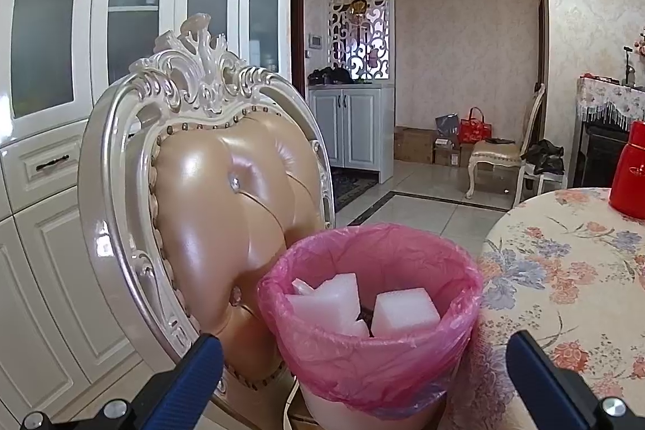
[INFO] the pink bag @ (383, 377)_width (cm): 22.2
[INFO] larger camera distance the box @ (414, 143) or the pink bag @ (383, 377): box
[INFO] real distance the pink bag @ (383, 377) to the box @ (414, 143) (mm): 4091
